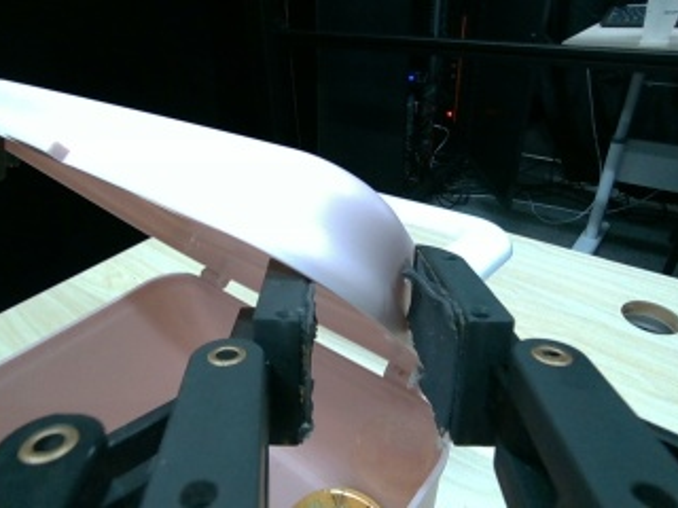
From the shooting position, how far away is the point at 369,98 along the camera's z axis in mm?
1644

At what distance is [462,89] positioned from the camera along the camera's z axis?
1986 millimetres

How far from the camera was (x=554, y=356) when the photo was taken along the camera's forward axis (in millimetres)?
69

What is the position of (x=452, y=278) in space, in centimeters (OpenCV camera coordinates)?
(2.1, 0.5, 8.8)

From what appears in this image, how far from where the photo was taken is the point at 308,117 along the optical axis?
1679 millimetres

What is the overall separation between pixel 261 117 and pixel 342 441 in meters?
1.49

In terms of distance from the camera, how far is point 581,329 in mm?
436

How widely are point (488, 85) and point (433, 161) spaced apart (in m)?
0.40

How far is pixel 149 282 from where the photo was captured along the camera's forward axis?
300mm

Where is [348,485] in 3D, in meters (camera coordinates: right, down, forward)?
(0.006, 0.152, 0.302)

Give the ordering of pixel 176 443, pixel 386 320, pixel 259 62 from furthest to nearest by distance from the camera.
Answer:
pixel 259 62
pixel 386 320
pixel 176 443

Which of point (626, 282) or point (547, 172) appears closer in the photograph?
point (626, 282)

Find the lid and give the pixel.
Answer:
(195, 178)

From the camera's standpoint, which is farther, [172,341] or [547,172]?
[547,172]

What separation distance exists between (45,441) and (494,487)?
0.32m

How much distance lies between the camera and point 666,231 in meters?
1.72

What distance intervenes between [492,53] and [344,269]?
1.15 meters

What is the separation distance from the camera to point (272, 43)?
147.9 cm
